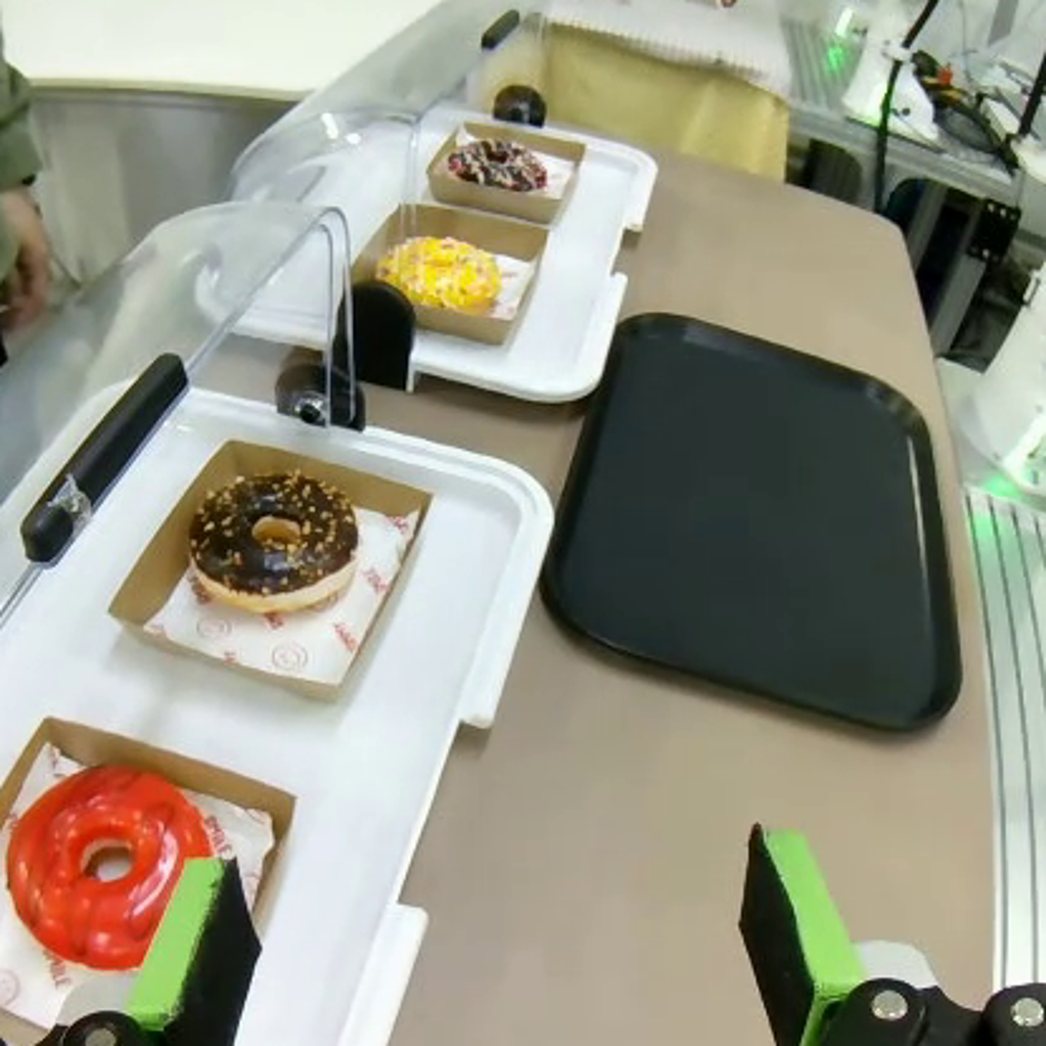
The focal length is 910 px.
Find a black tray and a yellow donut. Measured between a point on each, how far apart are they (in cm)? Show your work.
Black tray: pixel (754, 540), depth ≈ 55.8 cm
Yellow donut: pixel (439, 273), depth ≈ 65.6 cm
Difference across the image ≈ 28.6 cm
Depth difference = 65.6 − 55.8 = 9.8 cm
Straight-line distance = √(difference across the image² + depth difference²) = √(28.6² + 9.8²) = 30.2 cm
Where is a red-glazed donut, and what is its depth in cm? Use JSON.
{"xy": [91, 918], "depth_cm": 33.9}
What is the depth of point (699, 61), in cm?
116.6
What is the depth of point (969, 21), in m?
1.67
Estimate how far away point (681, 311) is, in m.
0.72
